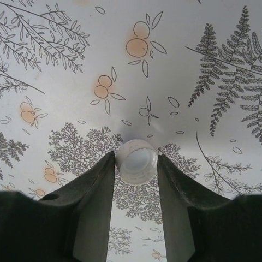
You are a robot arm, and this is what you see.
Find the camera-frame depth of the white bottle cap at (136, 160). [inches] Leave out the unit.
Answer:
5.7
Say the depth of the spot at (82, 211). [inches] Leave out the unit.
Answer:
2.4
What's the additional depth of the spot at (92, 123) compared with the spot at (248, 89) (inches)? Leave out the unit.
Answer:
1.1
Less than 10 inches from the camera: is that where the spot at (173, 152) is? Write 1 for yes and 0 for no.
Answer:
1
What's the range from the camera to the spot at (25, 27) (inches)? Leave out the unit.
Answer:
5.1
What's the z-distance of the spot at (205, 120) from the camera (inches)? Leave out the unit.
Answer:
5.6
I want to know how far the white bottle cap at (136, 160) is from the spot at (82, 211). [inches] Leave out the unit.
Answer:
3.4
